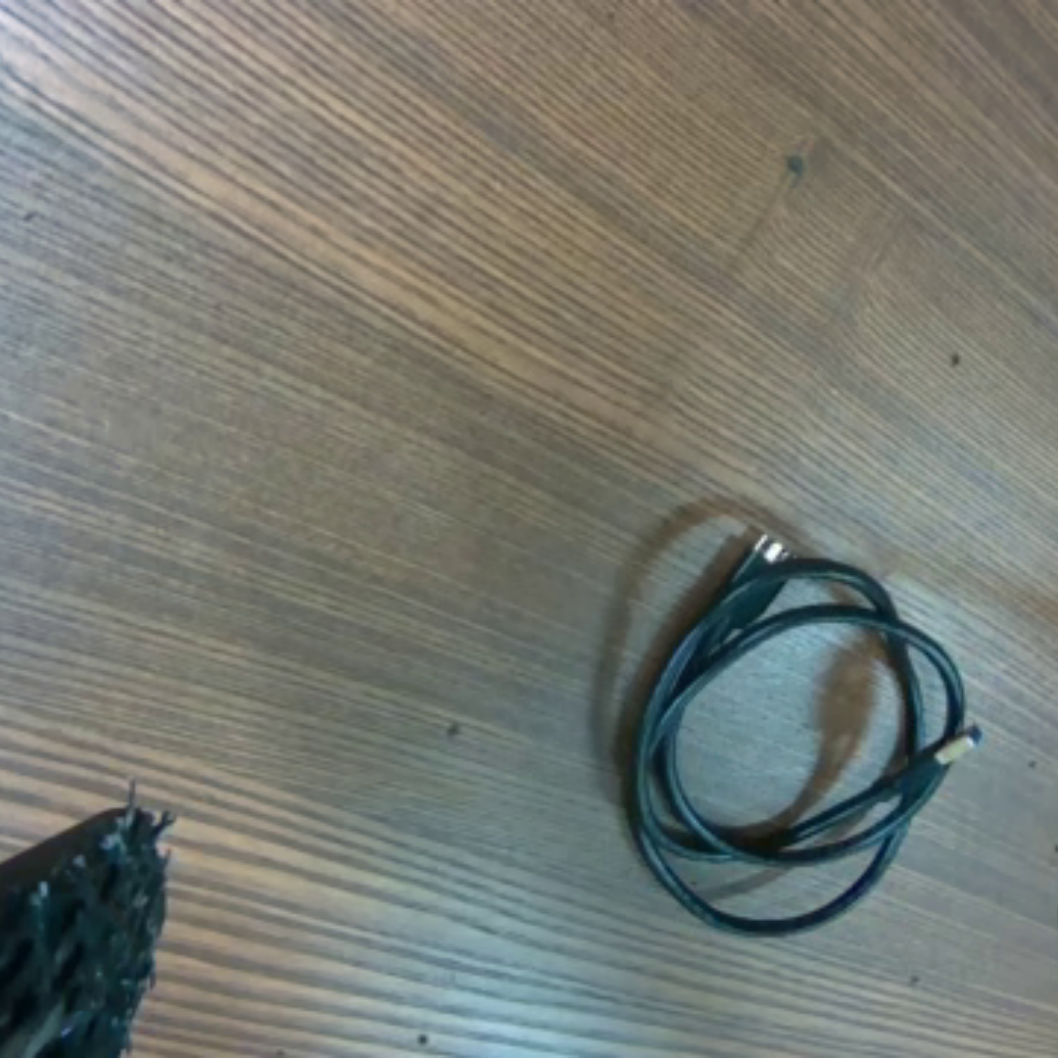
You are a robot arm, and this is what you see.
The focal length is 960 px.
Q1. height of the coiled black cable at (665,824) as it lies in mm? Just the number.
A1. 18

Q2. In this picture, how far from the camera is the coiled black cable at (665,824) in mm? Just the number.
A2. 304

